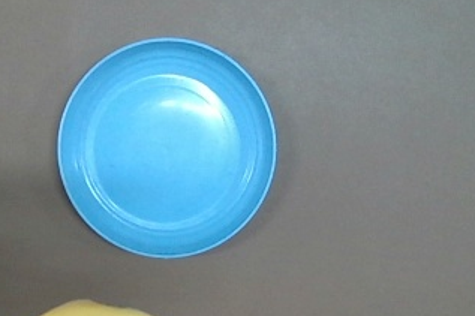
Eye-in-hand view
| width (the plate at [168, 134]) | 7.8 in. |
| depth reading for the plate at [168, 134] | 21.1 in. |
